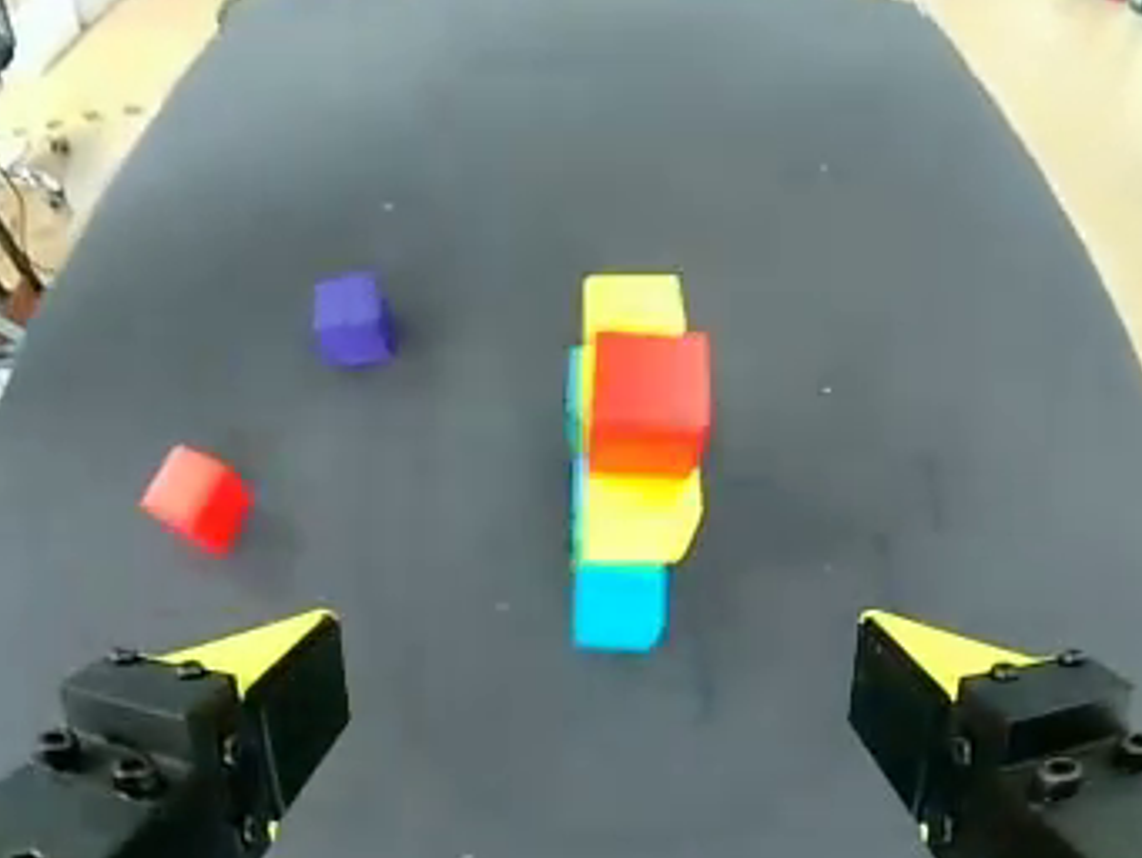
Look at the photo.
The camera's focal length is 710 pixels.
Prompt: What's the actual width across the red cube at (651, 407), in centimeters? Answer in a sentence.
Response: The span of the red cube at (651, 407) from edge to edge is 2.8 centimeters.

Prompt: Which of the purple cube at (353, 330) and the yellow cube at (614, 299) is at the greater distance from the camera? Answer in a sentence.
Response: For the purple cube at (353, 330) versus the yellow cube at (614, 299), the deeper object is the purple cube.

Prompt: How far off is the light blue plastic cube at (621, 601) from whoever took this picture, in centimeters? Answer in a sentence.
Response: The light blue plastic cube at (621, 601) lies at roughly 23.2 centimeters from the camera.

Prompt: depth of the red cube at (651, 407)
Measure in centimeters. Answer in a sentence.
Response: In camera coordinates, the red cube at (651, 407) has a depth of 17.6 centimeters.

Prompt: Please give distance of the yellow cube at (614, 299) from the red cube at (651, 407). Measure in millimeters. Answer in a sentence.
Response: The 3D distance between the yellow cube at (614, 299) and the red cube at (651, 407) comes to 66 millimeters.

